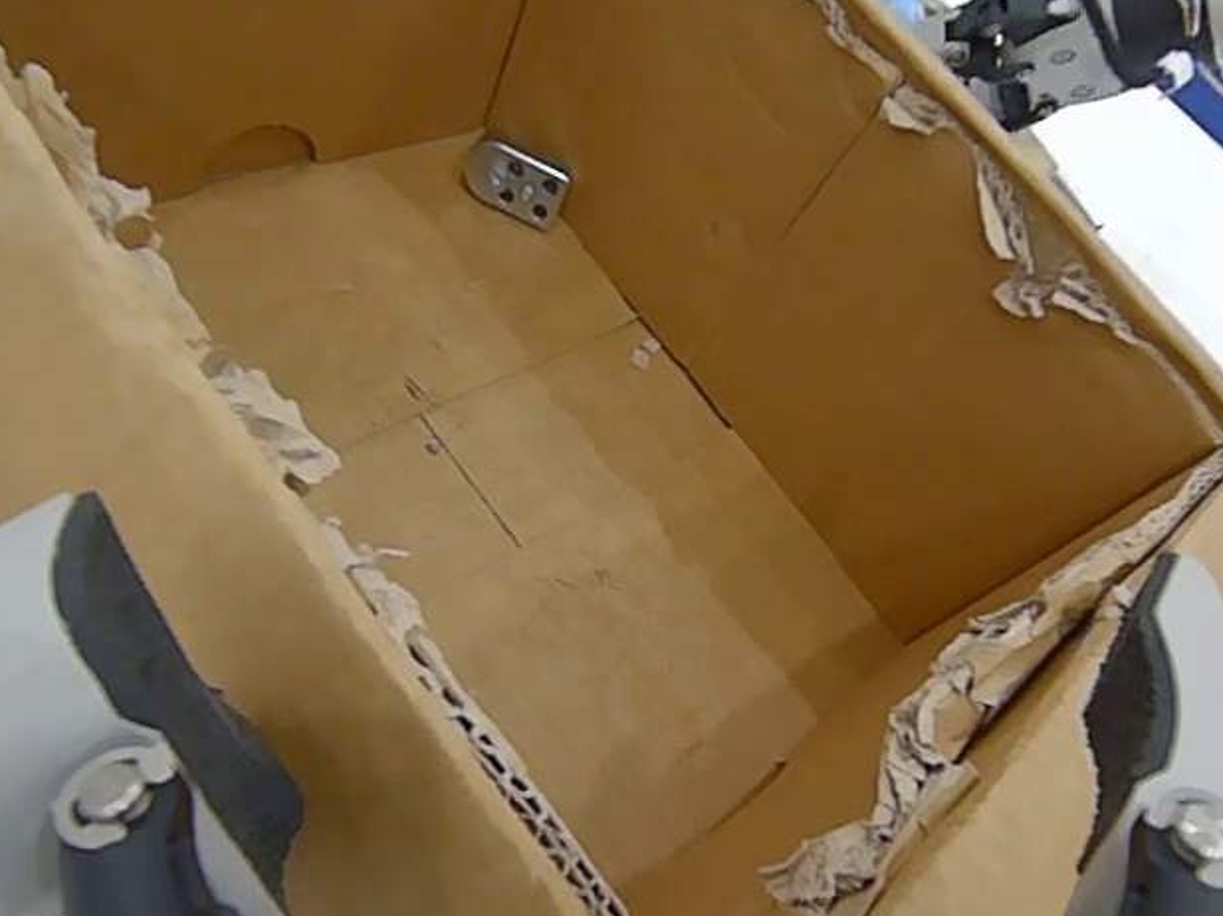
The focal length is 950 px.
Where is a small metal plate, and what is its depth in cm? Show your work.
Position in the image: (516, 185)
Edges: (467, 160), (564, 205)
Apparent span = √((564 − 467)² + (205 − 160)²) = 107 px
Real span ≈ 4.6 cm
Distance = focal length × real span / apparent span = 950 × 4.6 / 107 = 40.8 cm
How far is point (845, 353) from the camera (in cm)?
36.1
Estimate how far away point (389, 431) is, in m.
0.338
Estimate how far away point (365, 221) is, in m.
0.376
